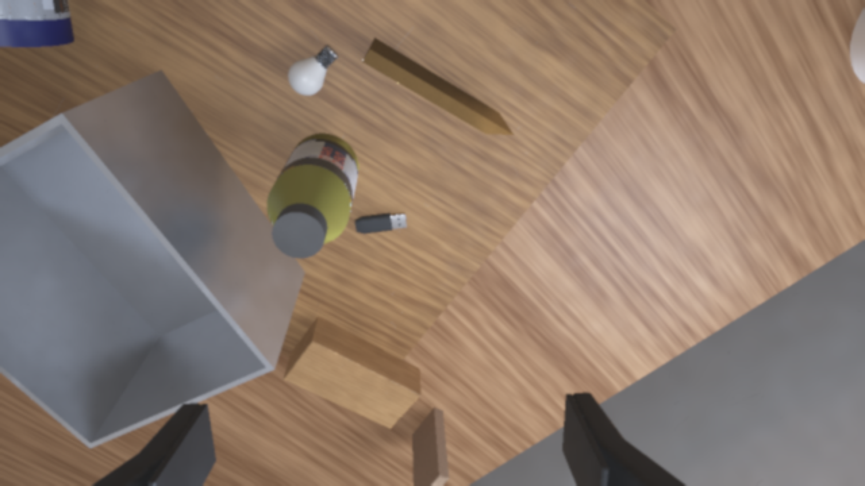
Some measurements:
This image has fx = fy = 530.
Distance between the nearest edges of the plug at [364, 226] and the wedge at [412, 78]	8.7 cm
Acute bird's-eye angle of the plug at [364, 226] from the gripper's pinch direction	6°
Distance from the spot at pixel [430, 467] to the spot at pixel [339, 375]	12.2 cm
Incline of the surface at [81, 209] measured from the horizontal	0°
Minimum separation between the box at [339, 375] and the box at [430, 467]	4.1 cm
